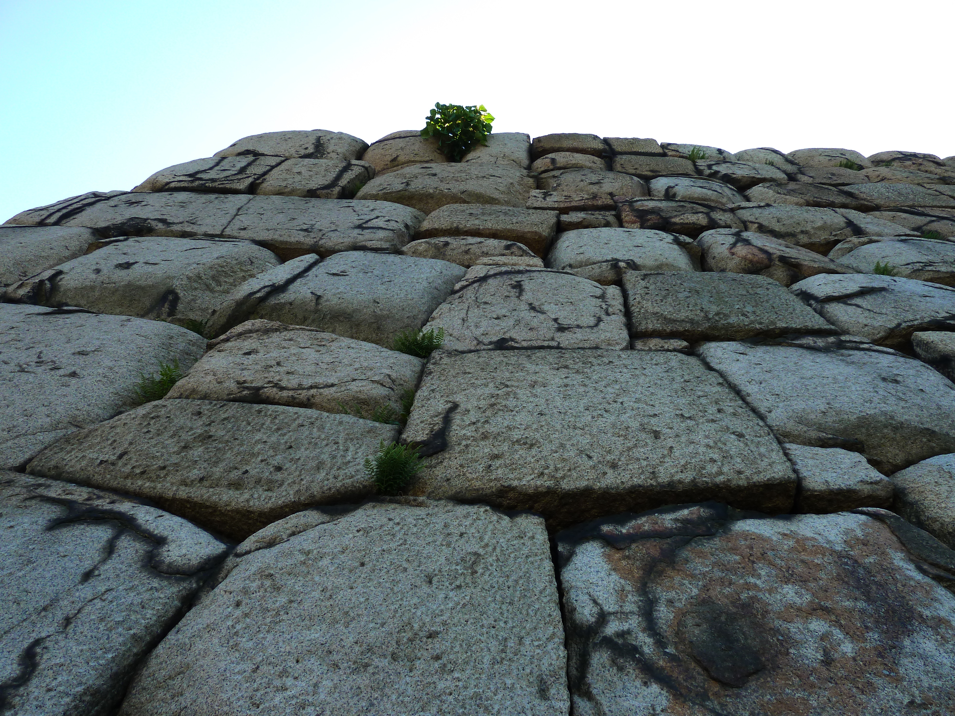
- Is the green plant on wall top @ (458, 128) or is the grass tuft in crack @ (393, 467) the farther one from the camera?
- The green plant on wall top sits farther back.
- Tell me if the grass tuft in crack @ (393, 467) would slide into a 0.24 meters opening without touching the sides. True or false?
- true
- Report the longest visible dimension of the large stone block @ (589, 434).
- 0.95 meters or so.
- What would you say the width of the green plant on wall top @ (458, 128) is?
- Around 0.50 meters, I'd say.
